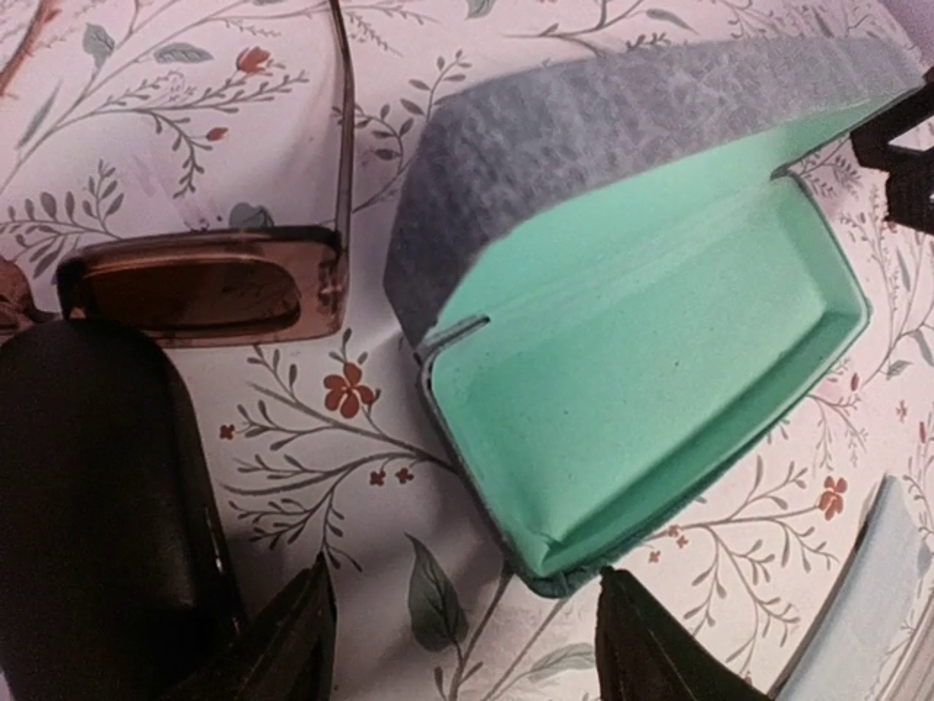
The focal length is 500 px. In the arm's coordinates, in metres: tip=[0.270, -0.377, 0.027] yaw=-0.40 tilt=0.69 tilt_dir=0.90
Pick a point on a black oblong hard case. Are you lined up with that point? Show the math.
Black oblong hard case: at (102, 511)
Going straight down, the gripper lands at: (444, 570)
Gap right in the image ≈ -0.072 m
Gap up in the image ≈ 0.015 m
Image right, in the arm's axes = (cos(yaw), sin(yaw)) = (cos(-0.40), sin(-0.40)) = (0.921, -0.389)
Image up, in the arm's axes = (-sin(yaw), cos(yaw)) = (0.389, 0.921)
Move = gap right × image right + gap up × image up = -0.072 × (0.921, -0.389) + 0.015 × (0.389, 0.921) = (-0.060, 0.042) m
Goal = tip + move = (0.270, -0.377) + (-0.060, 0.042) = (0.210, -0.335) m
Distance to move = √((-0.060)² + 0.042²) = 0.073 m
Lined up (within 0.02 m)? 0.073 ≥ 0.02, so no
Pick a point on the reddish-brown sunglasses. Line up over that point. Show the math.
Reddish-brown sunglasses: at (206, 285)
Going straight down, the gripper lands at: (444, 570)
Gap right in the image ≈ -0.053 m
Gap up in the image ≈ 0.060 m
Image right, in the arm's axes = (cos(yaw), sin(yaw)) = (cos(-0.40), sin(-0.40)) = (0.921, -0.389)
Image up, in the arm's axes = (-sin(yaw), cos(yaw)) = (0.389, 0.921)
Move = gap right × image right + gap up × image up = -0.053 × (0.921, -0.389) + 0.060 × (0.389, 0.921) = (-0.025, 0.076) m
Goal = tip + move = (0.270, -0.377) + (-0.025, 0.076) = (0.245, -0.301) m
Distance to move = √((-0.025)² + 0.076²) = 0.080 m
Lined up before the move (within 0.02 m)? 0.080 ≥ 0.02, so no
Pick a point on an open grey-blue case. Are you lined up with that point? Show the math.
Open grey-blue case: at (584, 132)
Going straight down, the gripper lands at: (444, 570)
Gap right in the image ≈ -0.001 m
Gap up in the image ≈ 0.062 m
Image right, in the arm's axes = (cos(yaw), sin(yaw)) = (cos(-0.40), sin(-0.40)) = (0.921, -0.389)
Image up, in the arm's axes = (-sin(yaw), cos(yaw)) = (0.389, 0.921)
Move = gap right × image right + gap up × image up = -0.001 × (0.921, -0.389) + 0.062 × (0.389, 0.921) = (0.023, 0.057) m
Goal = tip + move = (0.270, -0.377) + (0.023, 0.057) = (0.293, -0.320) m
Distance to move = √(0.023² + 0.057²) = 0.061 m
Lined up (within 0.02 m)? 0.061 ≥ 0.02, so no
